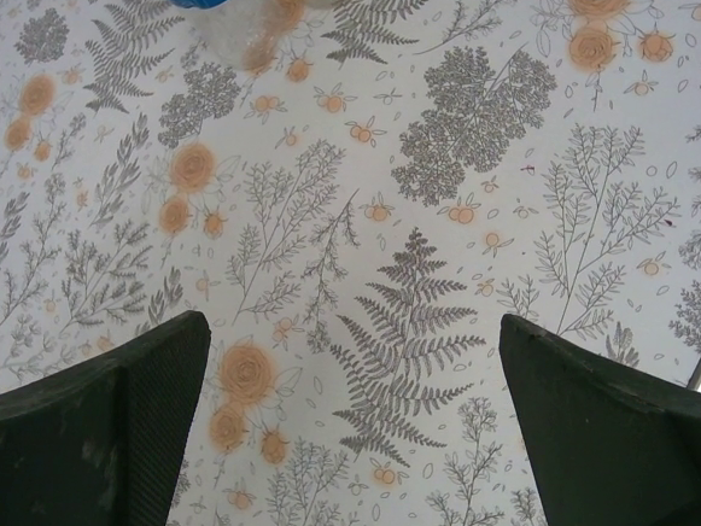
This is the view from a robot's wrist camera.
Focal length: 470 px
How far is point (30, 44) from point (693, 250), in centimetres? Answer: 58.7 centimetres
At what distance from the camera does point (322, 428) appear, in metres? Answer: 0.330 metres
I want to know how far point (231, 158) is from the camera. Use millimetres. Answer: 379 millimetres
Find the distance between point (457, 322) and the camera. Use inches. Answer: 12.5 inches
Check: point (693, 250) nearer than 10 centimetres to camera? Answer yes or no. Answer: no
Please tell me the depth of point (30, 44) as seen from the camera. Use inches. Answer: 18.0 inches
